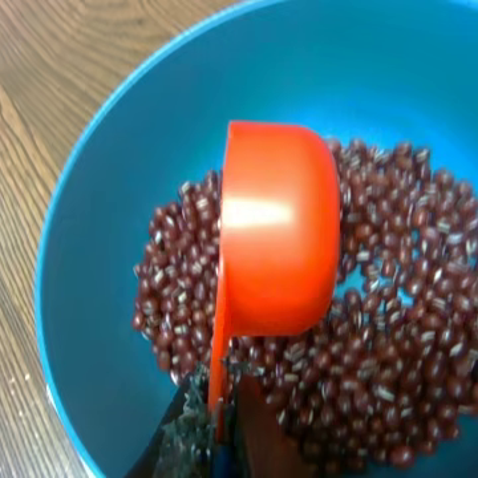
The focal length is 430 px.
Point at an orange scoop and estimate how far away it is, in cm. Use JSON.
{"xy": [279, 240], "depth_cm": 10.1}
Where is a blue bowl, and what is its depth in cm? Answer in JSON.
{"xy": [450, 75], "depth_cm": 14.1}
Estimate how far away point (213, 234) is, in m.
0.175
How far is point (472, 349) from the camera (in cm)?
13.5
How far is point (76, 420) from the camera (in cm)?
11.8
